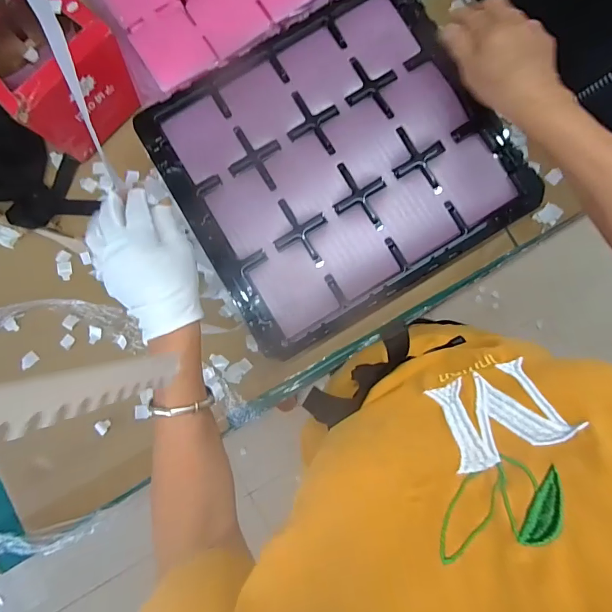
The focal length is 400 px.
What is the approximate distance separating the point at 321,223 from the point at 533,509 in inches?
12.98

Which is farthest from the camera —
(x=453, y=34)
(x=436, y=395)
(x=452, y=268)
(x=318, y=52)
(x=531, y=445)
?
(x=452, y=268)

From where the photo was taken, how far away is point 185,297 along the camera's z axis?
1.218ft

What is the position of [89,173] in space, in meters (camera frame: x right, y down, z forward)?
(-0.323, -0.201, 0.572)

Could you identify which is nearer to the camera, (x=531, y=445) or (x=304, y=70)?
(x=531, y=445)

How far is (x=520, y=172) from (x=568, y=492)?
1.196ft

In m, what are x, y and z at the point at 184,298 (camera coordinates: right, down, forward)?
(-0.112, -0.010, 0.371)

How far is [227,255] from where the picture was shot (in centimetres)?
46.0

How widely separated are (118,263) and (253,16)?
13.36 inches

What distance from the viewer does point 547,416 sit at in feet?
0.753

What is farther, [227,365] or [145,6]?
[227,365]

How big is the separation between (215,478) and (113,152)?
48.0 cm

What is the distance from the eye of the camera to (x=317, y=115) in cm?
44.5

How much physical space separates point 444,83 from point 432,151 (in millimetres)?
82

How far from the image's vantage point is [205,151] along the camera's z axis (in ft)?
1.477

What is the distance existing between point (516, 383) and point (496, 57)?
11.67 inches

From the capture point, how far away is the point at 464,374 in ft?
0.961

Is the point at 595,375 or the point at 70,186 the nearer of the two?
the point at 595,375

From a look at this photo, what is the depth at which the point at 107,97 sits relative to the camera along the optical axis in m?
0.499

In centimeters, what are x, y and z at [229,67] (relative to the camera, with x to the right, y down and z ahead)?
(-9.1, -28.8, 44.2)

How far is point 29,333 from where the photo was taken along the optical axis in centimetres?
60.4

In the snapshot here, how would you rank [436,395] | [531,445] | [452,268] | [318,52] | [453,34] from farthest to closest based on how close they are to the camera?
1. [452,268]
2. [318,52]
3. [453,34]
4. [436,395]
5. [531,445]

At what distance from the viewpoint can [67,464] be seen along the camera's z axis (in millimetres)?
663
